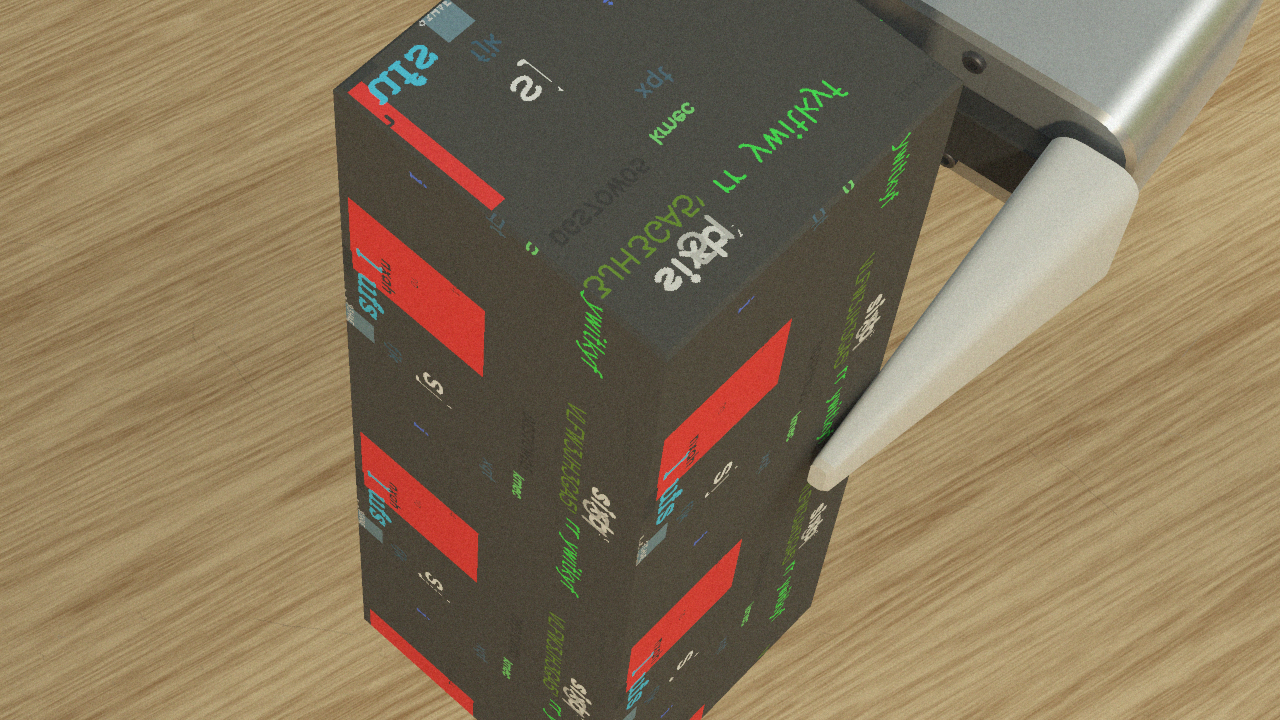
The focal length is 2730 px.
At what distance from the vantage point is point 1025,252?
0.512 m

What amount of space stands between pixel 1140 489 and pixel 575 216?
1.689 feet

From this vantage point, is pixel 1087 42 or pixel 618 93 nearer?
pixel 618 93

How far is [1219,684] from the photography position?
2.752 feet

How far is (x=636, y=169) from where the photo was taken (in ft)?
1.355

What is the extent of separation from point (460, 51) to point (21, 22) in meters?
0.655

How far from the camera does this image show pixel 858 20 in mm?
429

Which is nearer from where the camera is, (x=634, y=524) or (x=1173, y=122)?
(x=634, y=524)

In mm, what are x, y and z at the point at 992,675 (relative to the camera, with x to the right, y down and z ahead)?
(109, 97, 841)

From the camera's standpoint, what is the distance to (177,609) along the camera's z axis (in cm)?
85.8

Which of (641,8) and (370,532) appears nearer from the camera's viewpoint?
(641,8)

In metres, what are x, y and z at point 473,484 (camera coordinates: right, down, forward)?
(-0.030, 0.022, 0.489)

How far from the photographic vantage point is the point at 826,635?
2.792 ft

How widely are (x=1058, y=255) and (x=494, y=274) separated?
13.7 cm

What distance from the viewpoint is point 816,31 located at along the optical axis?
0.428 m

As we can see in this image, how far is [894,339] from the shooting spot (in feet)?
3.057

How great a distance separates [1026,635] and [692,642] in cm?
33.9
